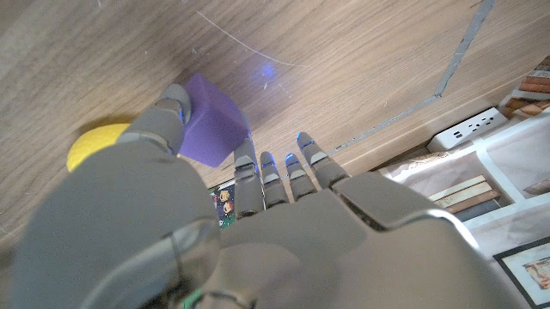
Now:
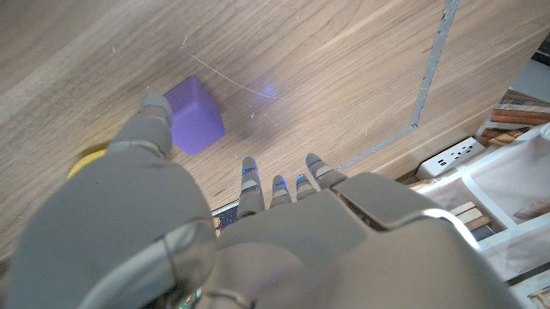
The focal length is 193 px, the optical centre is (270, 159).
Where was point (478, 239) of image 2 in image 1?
[481, 214]
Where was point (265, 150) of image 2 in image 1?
[277, 123]
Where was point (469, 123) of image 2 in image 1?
[496, 92]
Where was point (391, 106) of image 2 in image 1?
[418, 74]
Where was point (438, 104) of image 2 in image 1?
[469, 71]
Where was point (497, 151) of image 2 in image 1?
[520, 124]
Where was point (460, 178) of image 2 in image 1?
[474, 152]
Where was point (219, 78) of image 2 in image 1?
[229, 41]
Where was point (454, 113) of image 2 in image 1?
[483, 82]
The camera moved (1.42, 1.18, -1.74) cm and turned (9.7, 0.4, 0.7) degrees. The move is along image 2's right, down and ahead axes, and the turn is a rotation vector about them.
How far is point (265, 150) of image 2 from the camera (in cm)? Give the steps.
Same point in image 1: (277, 123)
Lens distortion: small
Corrected for the turn = (277, 123) rotated by (-9.7, -0.4, -0.7) degrees = (275, 156)
Disparity in x = 275 - 265 = 10 px
Pixels from centre = 275 - 270 = 5 px
Depth = (focal length * move right - pixels from centre * move ahead) / disparity = (193 * 1.42 - 5 * (-1.74)) / 10 = (274.06 - (-8.7)) / 10 = 282.76 / 10 = 28.3 cm
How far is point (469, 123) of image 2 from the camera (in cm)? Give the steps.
Same point in image 1: (496, 92)
Lens distortion: small, but non-square pixels can throw off triangulation
Depth by eye ~ 44.6 cm
